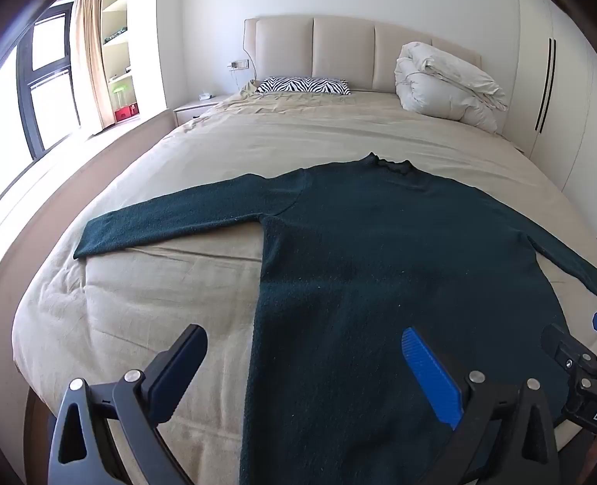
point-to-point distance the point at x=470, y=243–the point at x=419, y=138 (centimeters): 54.6
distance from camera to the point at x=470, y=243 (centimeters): 30.7
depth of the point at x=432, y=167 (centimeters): 51.3
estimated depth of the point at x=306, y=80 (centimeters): 133.9
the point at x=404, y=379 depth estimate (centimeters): 17.9
